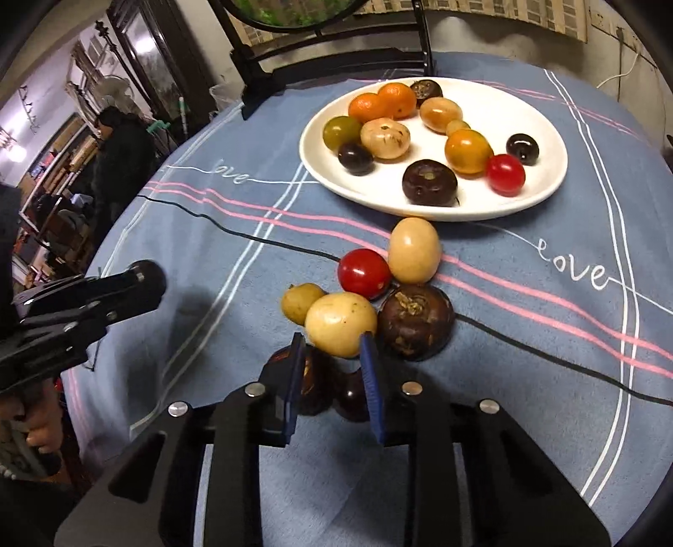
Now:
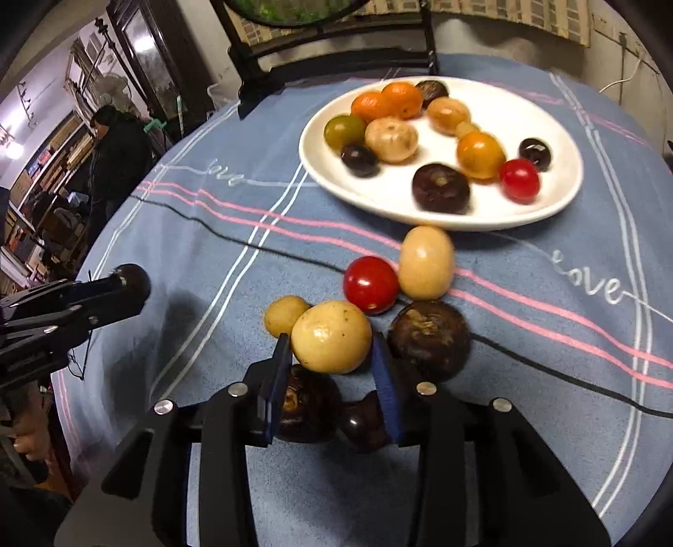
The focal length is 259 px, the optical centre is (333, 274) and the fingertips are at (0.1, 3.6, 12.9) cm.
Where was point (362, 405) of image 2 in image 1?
[356, 376]
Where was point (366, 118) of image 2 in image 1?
[361, 119]
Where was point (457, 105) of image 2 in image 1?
[447, 105]
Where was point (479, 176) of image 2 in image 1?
[466, 171]
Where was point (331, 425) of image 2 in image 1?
[328, 395]
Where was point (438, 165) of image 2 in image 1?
[428, 161]
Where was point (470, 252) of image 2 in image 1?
[457, 240]
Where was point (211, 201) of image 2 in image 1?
[218, 199]
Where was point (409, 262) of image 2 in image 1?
[397, 250]
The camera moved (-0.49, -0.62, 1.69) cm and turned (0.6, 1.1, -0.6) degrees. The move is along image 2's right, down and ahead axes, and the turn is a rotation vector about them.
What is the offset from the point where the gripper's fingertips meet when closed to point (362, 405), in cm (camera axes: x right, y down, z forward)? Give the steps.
Same point in image 1: (356, 376)
Lens distortion: too large to triangulate
Depth ≈ 10.5 cm
Right of the camera ≈ 1.3 cm
Down from the camera ≈ 5.9 cm
Offset = (right, down, depth) − fingertips = (1.3, 5.9, 10.5) − (0.1, 3.6, 12.9) = (1.2, 2.3, -2.4) cm
Would the fingertips close on that exact spot? maybe
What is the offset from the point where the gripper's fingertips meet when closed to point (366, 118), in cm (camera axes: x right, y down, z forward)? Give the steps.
Same point in image 1: (361, 119)
Lens distortion: too large to triangulate
Depth ≈ 20.4 cm
Right of the camera ≈ 3.0 cm
Down from the camera ≈ -14.2 cm
Offset = (right, down, depth) − fingertips = (3.0, -14.2, 20.4) − (0.1, 3.6, 12.9) = (2.9, -17.8, 7.5) cm
Would the fingertips close on that exact spot? no
